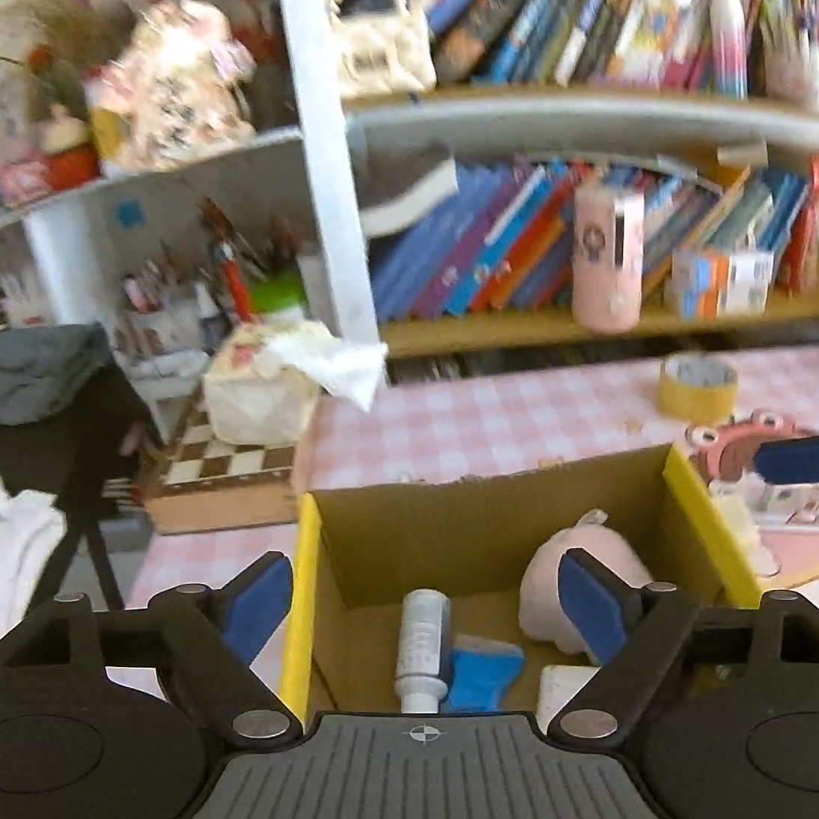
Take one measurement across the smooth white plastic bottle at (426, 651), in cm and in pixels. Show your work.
Real size ≈ 3.4 cm
Edges: (397, 650), (452, 653)
Apparent size = √((452 - 397)² + (653 - 650)²) = 55 px
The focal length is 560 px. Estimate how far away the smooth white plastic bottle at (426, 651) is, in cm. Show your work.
Depth = focal length × real size / apparent size = 560 × 3.4 / 55 = 34.6 cm
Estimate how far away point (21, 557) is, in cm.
42.1
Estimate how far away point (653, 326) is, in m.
0.649
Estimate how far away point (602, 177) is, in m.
0.612
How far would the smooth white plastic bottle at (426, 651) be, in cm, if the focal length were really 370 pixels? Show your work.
Depth = focal length × real size / apparent size = 370 × 3.4 / 55 = 22.9 cm
